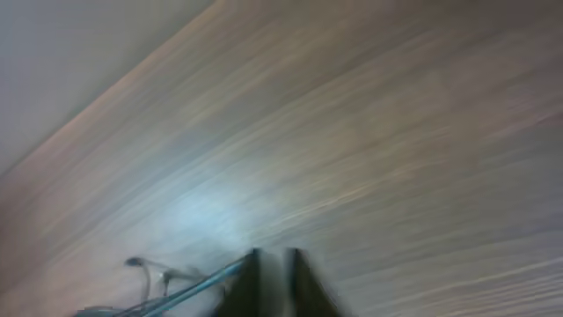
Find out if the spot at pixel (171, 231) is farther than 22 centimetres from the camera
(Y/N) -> Y
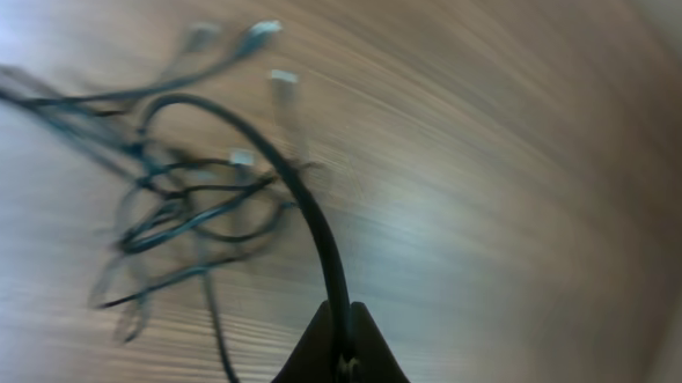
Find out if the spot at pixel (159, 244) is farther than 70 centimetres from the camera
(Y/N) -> N
